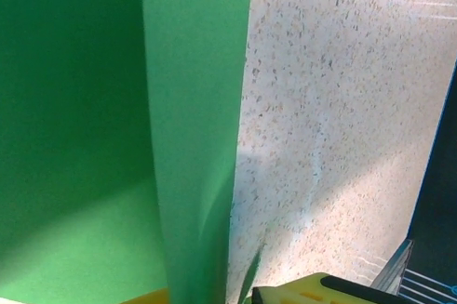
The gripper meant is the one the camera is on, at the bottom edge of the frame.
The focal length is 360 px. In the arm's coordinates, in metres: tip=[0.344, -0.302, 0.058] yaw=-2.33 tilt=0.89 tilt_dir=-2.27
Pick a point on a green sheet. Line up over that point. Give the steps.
Green sheet: at (90, 63)
Spot straight below the gripper: (116, 238)
Error right in the image ≈ -0.008 m
Error up in the image ≈ 0.058 m
Image right, in the arm's axes = (cos(yaw), sin(yaw)) = (cos(-2.33), sin(-2.33)) = (-0.688, -0.725)
Image up, in the arm's axes = (-sin(yaw), cos(yaw)) = (0.725, -0.688)
Move = error right · image right + error up · image up = -0.008 · (-0.688, -0.725) + 0.058 · (0.725, -0.688) = (0.048, -0.034) m
Target = tip + move = (0.344, -0.302) + (0.048, -0.034) = (0.392, -0.336) m
Distance to move = √(0.048² + (-0.034)²) = 0.059 m
Lined up before moving (within 0.02 m)? 0.059 ≥ 0.02, so no
